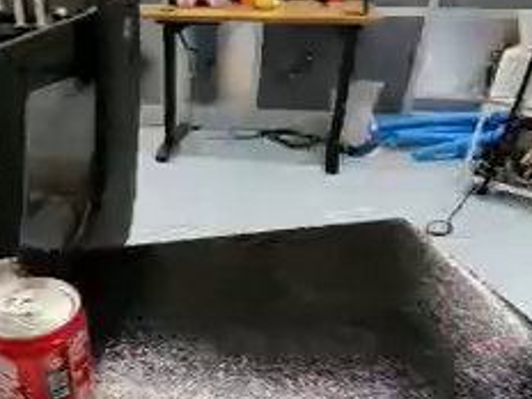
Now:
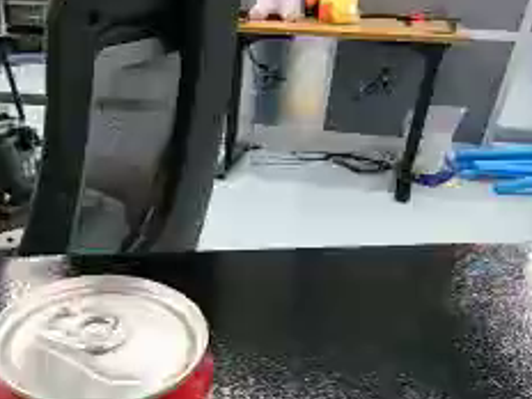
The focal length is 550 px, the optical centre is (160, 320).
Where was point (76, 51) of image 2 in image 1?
[10, 94]
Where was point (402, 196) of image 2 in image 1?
[332, 167]
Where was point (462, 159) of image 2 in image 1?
[383, 129]
